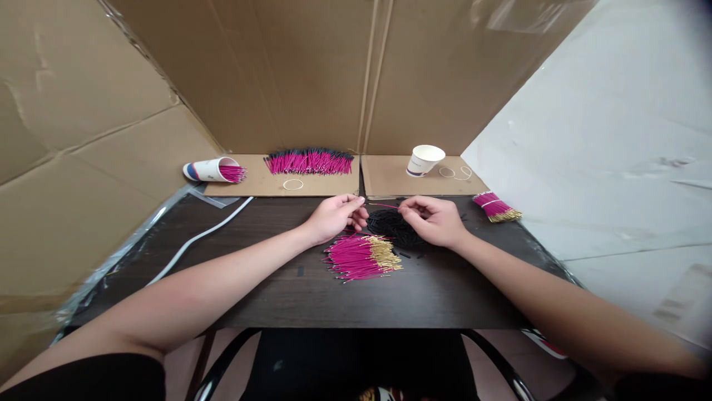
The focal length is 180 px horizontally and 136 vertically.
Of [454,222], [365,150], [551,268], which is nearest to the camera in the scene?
[454,222]

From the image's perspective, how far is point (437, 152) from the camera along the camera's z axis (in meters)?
0.411

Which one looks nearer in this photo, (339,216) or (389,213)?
(339,216)

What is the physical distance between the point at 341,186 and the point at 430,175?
0.251 m

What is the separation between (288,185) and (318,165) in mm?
103

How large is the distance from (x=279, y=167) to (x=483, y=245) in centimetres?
48.2

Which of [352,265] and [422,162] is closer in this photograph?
[352,265]

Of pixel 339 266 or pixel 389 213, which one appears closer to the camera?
pixel 339 266

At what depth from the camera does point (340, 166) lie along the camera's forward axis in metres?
0.474

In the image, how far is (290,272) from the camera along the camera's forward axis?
30.3 centimetres

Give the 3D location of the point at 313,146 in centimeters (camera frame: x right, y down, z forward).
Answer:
(-10.0, -20.2, 49.5)

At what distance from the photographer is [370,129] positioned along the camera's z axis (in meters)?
0.447

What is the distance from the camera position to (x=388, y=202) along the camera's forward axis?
0.428 m

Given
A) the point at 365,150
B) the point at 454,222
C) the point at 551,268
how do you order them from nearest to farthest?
the point at 454,222
the point at 551,268
the point at 365,150

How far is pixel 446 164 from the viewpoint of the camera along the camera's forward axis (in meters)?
0.523

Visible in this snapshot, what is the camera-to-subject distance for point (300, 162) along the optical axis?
0.465 metres

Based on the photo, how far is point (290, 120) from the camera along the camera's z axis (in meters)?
0.419

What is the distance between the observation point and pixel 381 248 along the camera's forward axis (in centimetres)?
31.5

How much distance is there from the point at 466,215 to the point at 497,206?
0.212 ft

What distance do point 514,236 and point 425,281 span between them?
24.6 cm

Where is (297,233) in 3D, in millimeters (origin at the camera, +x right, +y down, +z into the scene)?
(-86, 69, 293)

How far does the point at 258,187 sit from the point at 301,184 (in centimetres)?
10.3

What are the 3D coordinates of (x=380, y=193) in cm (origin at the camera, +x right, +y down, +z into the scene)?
(7.8, -2.7, 43.8)
